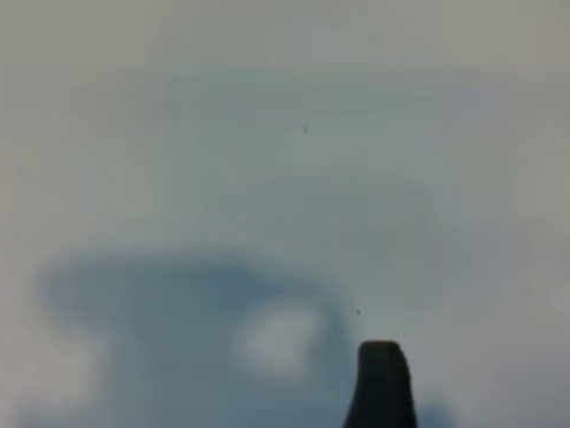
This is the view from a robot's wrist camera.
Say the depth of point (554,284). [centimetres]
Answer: Approximately 31.0 cm.
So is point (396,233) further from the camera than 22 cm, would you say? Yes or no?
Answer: Yes
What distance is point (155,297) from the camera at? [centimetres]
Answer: The depth is 31.5 cm.
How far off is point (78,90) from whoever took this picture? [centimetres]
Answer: Close to 38.3 cm.
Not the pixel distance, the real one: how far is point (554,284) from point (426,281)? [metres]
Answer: roughly 0.065 m
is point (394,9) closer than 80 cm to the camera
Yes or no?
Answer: Yes
